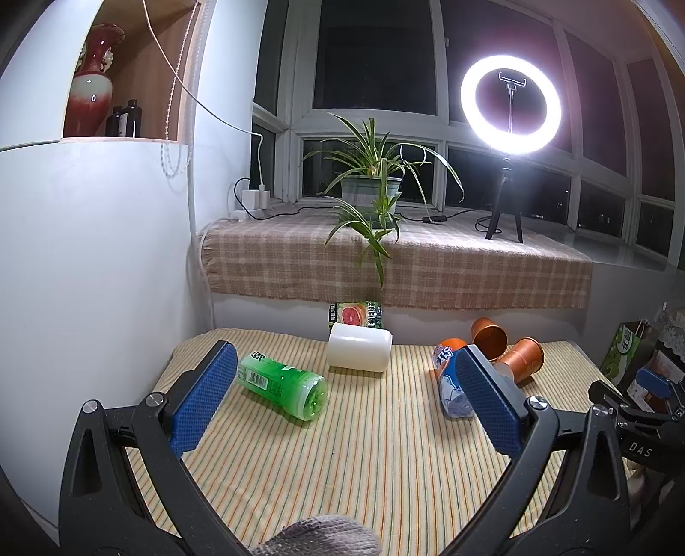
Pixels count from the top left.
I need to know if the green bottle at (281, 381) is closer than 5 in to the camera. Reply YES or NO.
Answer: NO
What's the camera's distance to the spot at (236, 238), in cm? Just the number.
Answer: 49.6
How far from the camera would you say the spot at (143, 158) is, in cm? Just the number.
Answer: 32.2
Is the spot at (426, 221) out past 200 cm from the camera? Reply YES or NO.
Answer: NO
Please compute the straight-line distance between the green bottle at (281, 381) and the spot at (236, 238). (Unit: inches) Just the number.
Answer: 12.2
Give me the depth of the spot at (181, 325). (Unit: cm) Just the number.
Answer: 47.5
